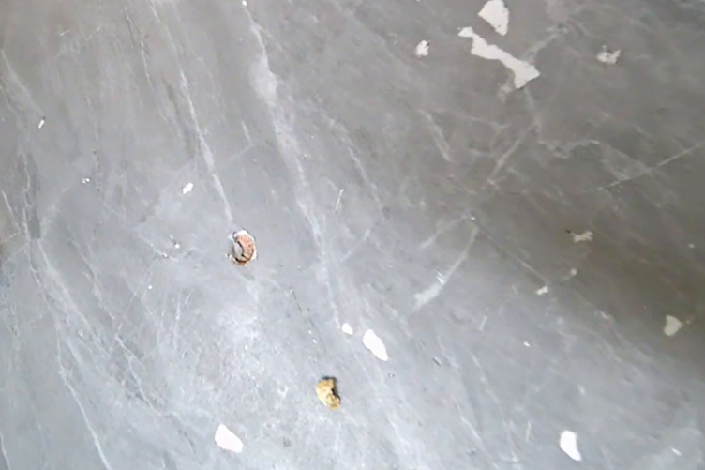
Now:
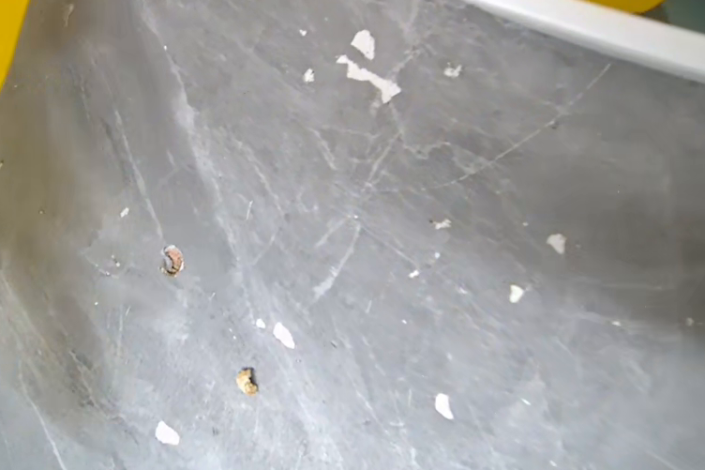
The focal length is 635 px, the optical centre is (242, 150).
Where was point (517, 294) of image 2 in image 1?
[673, 326]
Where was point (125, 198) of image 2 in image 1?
[188, 172]
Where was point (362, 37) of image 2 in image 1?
[493, 8]
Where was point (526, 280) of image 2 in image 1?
[686, 310]
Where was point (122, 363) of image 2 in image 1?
[177, 357]
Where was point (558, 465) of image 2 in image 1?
out of view
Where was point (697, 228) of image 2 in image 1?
out of view
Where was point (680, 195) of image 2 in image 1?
out of view
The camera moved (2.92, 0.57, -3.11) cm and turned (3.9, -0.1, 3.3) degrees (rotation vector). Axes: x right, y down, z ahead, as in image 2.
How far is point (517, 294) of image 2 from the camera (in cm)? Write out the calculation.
Same point in image 1: (673, 326)
Lens distortion: small, but non-square pixels can throw off triangulation
Depth ≈ 18.3 cm
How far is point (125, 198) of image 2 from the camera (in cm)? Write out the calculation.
Same point in image 1: (188, 172)
Lens distortion: small
Corrected for the turn = (188, 172) rotated by (-3.9, 0.1, -3.3) degrees = (191, 218)
Parallax in x = 191 - 125 = 66 px
Pixels from centre = 191 - 242 = -51 px
Depth = (focal length * move right - pixels from centre * move ahead) / parallax = (635 * 2.92 - (-51) * (-3.11)) / 66 = (1854.2 - 158.61) / 66 = 1695.59 / 66 = 25.7 cm
